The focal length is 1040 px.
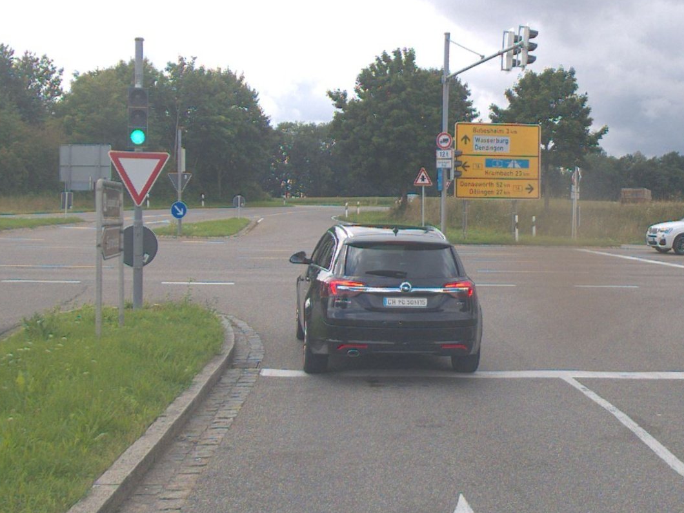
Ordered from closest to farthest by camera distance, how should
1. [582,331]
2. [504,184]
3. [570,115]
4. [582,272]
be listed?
1. [582,331]
2. [582,272]
3. [504,184]
4. [570,115]

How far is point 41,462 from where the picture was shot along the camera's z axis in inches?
236

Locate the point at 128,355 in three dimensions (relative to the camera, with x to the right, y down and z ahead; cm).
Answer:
(-192, 85, 968)

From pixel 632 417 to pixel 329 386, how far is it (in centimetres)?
292

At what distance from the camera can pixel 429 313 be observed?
978cm

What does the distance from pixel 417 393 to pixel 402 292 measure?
89 cm

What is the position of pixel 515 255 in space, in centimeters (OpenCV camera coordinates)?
(547, -1, 3263)

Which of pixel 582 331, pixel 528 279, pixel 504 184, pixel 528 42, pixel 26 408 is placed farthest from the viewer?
pixel 504 184

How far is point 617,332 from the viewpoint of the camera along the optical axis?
14528 millimetres

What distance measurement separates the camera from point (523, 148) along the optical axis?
131 ft

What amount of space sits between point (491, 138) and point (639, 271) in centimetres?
1365

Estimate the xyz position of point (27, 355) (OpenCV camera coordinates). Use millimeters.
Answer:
(-2684, 807, 9288)

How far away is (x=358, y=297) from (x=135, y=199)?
635 cm

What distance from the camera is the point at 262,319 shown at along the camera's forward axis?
51.8ft

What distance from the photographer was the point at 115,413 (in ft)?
24.1

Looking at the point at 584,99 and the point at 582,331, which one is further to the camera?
the point at 584,99

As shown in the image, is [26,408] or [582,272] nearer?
[26,408]

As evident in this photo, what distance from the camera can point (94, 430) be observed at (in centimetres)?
691

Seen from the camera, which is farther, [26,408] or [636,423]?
[636,423]

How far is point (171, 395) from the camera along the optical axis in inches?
331

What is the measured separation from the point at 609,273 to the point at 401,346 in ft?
58.4

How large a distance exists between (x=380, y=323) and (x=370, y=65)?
206ft

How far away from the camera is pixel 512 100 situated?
56.1m
